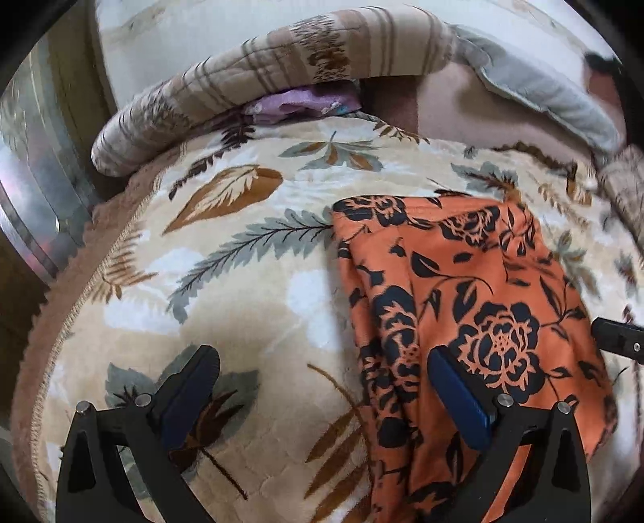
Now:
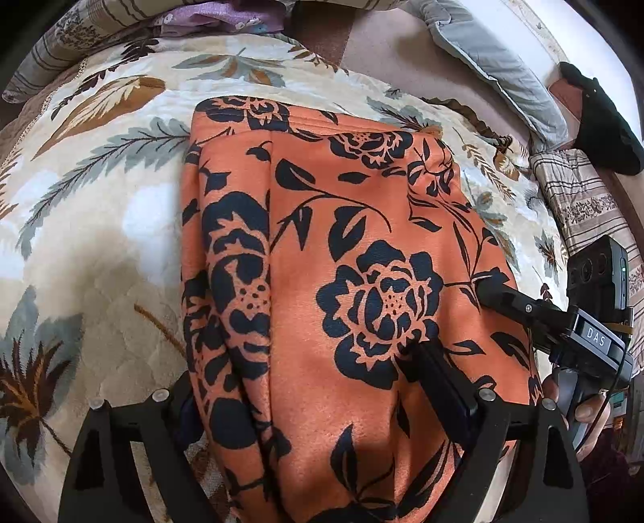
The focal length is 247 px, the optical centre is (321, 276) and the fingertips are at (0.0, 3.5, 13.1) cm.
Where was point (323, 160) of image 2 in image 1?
[439, 246]
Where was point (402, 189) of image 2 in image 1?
[498, 259]
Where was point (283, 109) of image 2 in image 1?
[400, 202]
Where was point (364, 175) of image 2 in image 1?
[469, 254]
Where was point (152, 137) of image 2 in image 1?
[292, 228]
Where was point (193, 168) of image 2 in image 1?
[347, 262]
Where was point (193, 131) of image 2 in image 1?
[337, 229]
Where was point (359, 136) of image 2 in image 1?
[460, 218]
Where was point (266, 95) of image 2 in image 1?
[373, 182]
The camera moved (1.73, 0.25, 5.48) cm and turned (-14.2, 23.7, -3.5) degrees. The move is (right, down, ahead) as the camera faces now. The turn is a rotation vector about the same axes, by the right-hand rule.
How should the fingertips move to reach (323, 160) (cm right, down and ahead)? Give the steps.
Same point in image 1: (439, 246)
Lens distortion: too large to triangulate
Depth by eye ≈ 13.2 cm
Right of the camera ≈ 0.1 cm
Down from the camera ≈ -6.7 cm
Offset = (right, down, depth) − fingertips = (0.1, -6.7, 13.2) − (0.0, 3.5, 13.1) = (0.1, -10.2, 0.1) cm
Between the fingers? no
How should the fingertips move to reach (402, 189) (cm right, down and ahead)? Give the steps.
Same point in image 1: (498, 259)
Lens distortion: too large to triangulate
Depth by eye ≈ 13.2 cm
Right of the camera ≈ 4.7 cm
Down from the camera ≈ -5.1 cm
Offset = (right, down, depth) − fingertips = (4.7, -5.1, 13.2) − (0.0, 3.5, 13.1) = (4.7, -8.6, 0.1) cm
Between the fingers? no
